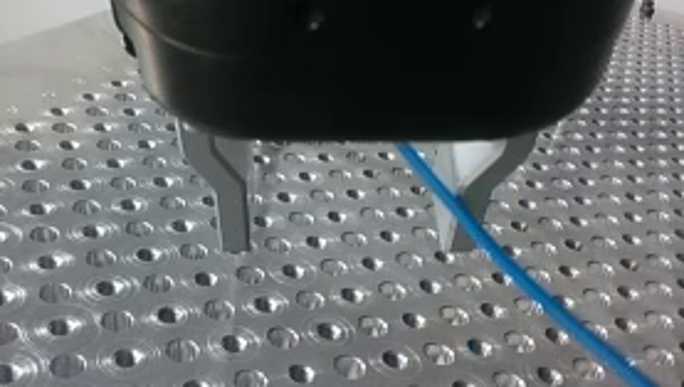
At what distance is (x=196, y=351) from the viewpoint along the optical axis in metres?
0.194

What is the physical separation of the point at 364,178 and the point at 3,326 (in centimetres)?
15.0

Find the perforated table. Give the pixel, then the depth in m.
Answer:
(11, 287), 0.199 m

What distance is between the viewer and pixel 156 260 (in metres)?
0.223

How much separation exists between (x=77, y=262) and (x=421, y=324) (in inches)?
4.06

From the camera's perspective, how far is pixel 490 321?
0.232 metres

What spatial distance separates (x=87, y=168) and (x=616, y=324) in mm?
184

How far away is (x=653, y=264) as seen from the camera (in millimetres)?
285

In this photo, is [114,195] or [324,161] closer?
[114,195]

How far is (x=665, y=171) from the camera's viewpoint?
364mm

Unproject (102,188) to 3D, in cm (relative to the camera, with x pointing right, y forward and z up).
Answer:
(-8.1, 25.1, 0.2)

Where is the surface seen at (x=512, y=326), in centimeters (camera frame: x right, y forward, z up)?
(5.2, 23.3, -4.1)

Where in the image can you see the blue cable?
(554, 311)

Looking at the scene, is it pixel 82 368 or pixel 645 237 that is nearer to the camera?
pixel 82 368

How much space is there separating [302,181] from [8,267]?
0.374 ft

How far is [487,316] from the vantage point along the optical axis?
23.4 centimetres

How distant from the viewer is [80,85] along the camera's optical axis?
0.318 metres

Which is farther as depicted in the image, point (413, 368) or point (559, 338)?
point (559, 338)

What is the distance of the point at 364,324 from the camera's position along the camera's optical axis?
0.221 m
